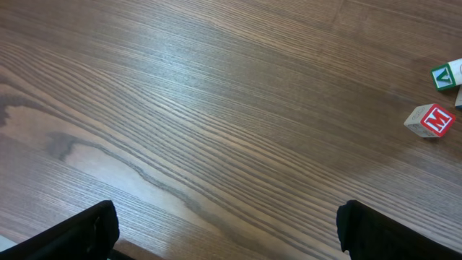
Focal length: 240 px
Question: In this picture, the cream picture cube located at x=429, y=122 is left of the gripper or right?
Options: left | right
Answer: right

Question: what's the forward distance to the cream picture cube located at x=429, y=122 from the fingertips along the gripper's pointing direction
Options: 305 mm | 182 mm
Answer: 182 mm

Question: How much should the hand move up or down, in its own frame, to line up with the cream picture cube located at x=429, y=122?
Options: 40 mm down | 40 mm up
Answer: 40 mm down

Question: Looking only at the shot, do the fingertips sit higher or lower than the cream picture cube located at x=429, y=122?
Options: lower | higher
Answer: lower

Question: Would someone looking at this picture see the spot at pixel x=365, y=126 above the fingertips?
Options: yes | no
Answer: yes

